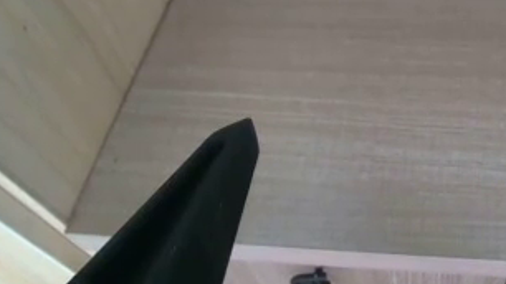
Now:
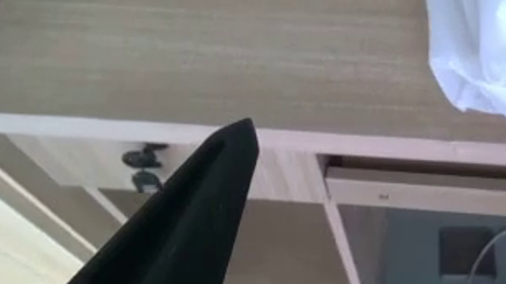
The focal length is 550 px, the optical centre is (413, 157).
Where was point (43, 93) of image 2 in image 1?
hidden
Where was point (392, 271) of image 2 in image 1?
out of view
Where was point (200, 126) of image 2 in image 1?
[401, 255]
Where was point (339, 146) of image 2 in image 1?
out of view
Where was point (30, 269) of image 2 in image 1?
out of view
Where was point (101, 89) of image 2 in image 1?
[273, 207]
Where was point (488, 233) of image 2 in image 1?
out of view
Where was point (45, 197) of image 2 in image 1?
out of view
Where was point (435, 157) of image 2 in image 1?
out of view
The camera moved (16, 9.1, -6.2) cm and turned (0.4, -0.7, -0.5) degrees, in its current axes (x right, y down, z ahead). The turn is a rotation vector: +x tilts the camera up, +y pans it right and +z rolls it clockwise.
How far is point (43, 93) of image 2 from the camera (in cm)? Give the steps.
Match in image 1: hidden, so can't triangulate
Depth by eye ≈ 44.0 cm
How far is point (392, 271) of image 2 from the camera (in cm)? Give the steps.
Match in image 1: out of view, so can't triangulate
Depth by eye ≈ 108.0 cm
